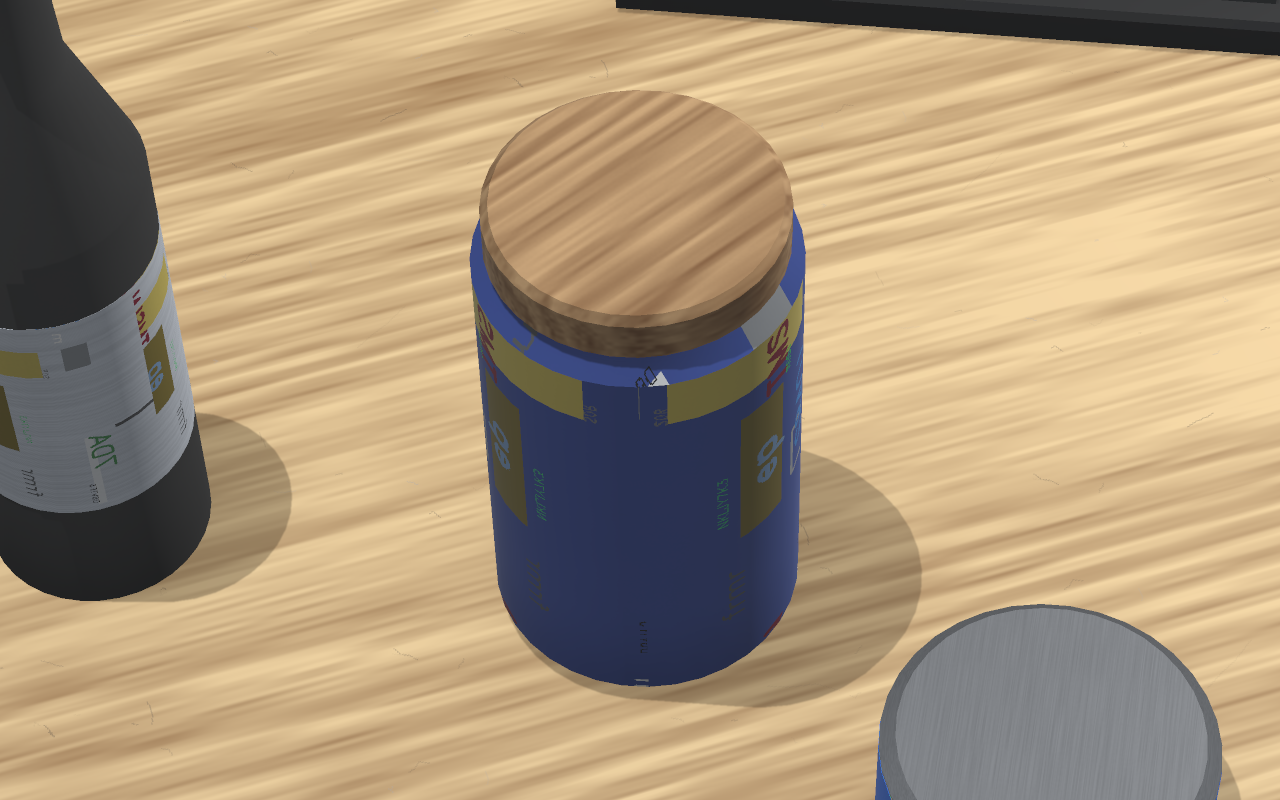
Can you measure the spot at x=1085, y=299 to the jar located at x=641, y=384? 22.4 centimeters
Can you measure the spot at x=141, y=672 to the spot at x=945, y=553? 21.6 centimeters
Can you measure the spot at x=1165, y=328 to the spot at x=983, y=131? 8.9 centimeters
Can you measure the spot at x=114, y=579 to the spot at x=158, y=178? 15.0 centimeters
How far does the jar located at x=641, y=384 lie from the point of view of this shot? 84.6 centimeters
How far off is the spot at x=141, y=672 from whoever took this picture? 95.9 centimeters
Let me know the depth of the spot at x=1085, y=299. 103.1 centimeters
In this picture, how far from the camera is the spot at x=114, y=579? 96.7 centimeters
